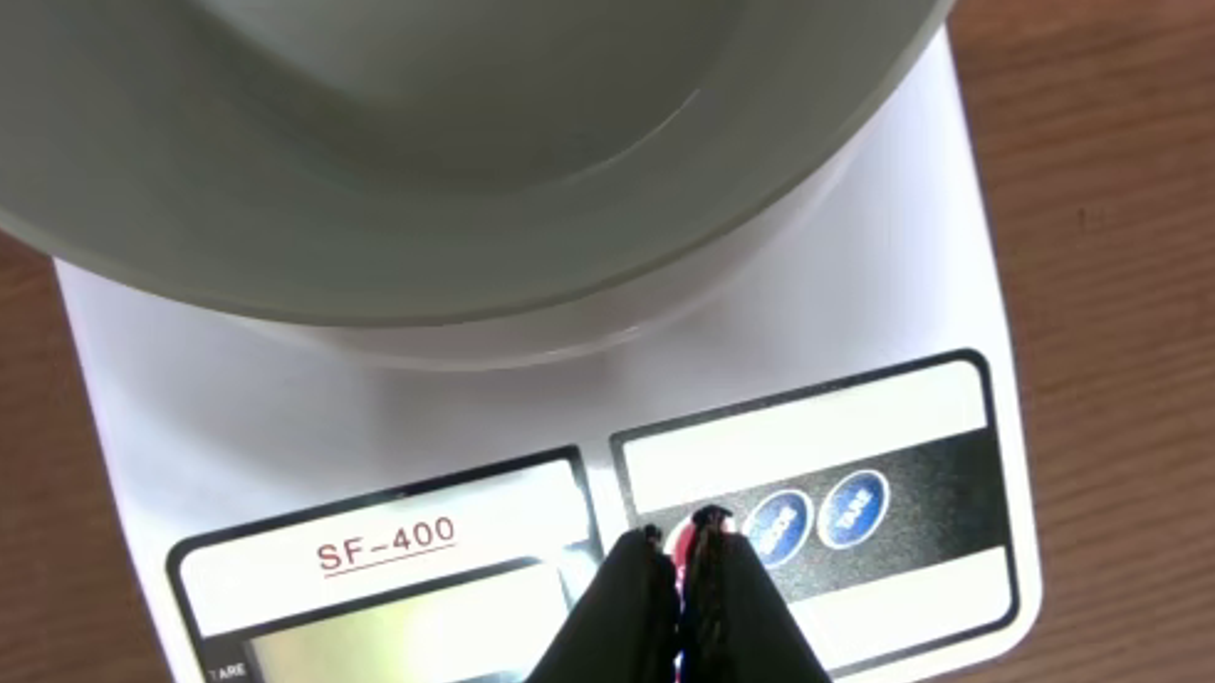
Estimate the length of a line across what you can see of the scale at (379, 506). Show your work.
Physical size ≈ 15.1 cm
Opposite edges: (135, 566), (1009, 338)
Size in pixels = sqrt((1009 - 135)^2 + (566 - 338)^2) = 903 px
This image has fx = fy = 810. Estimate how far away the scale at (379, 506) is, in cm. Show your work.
Distance = focal length * physical size / size in pixels = 810 * 15.1 / 903 = 13.5 cm
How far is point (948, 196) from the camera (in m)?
0.140
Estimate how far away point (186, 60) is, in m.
0.105
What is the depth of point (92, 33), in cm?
9.3
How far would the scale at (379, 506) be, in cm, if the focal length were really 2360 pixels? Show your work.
Distance = focal length * physical size / size in pixels = 2360 * 15.1 / 903 = 39.5 cm
